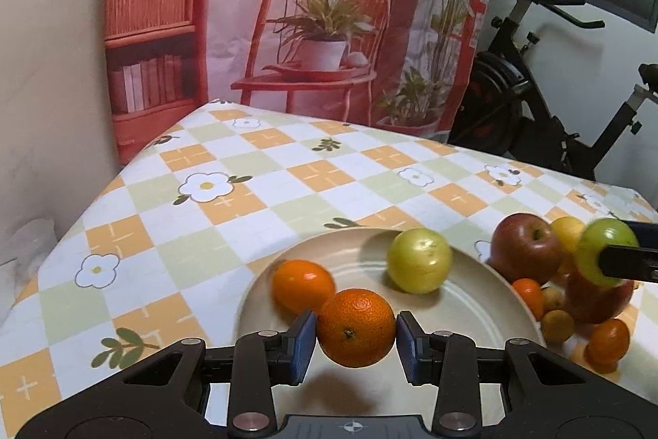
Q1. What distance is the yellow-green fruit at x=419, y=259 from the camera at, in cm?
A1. 23.3

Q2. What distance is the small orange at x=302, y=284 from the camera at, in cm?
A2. 20.7

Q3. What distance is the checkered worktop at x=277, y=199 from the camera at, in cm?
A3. 32.9

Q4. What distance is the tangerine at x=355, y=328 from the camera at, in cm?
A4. 14.2

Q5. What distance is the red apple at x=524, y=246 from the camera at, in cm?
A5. 25.5

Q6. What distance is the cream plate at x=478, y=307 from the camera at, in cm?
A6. 25.0

